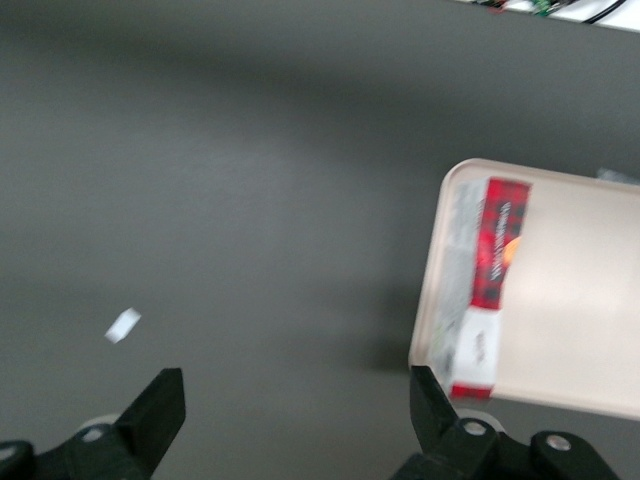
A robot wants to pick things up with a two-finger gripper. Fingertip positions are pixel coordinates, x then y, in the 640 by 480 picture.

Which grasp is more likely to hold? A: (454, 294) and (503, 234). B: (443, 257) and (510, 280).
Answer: B

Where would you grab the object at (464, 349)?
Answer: [[439, 278], [510, 292]]

